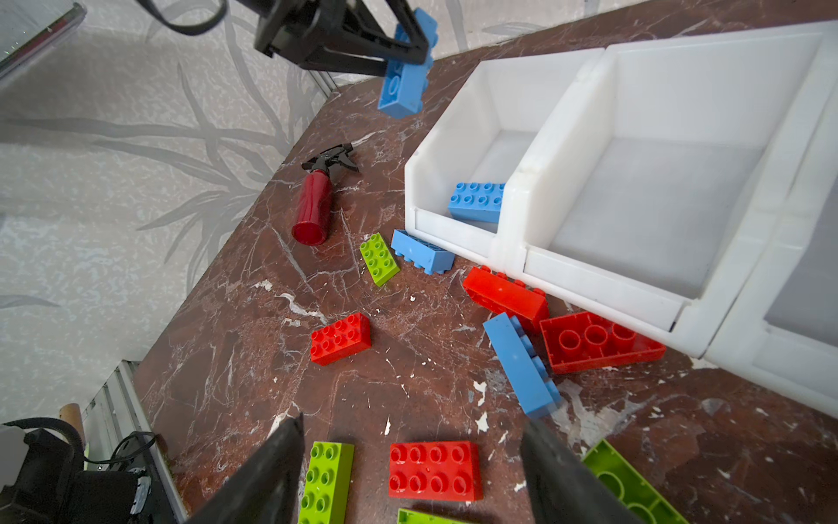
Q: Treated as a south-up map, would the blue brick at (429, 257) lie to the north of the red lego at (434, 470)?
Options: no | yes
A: no
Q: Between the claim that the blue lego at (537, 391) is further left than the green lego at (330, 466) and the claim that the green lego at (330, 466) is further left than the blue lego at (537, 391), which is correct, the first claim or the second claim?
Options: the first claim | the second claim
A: the second claim
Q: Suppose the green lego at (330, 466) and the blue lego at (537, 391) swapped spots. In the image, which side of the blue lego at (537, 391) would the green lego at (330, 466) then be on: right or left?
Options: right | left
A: right
